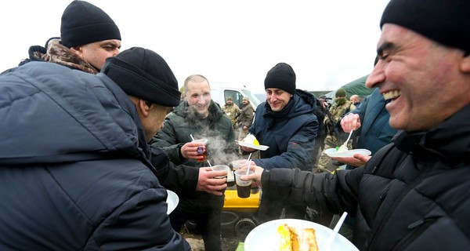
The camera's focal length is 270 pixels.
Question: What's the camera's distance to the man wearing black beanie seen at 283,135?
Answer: 5.4 feet.

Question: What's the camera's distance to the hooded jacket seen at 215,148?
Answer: 5.7 feet.

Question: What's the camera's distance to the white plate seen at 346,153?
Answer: 4.5 feet.

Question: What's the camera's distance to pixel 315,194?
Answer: 3.6 feet.

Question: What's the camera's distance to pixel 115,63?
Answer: 2.9 feet.

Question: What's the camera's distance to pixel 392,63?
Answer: 2.5 feet.

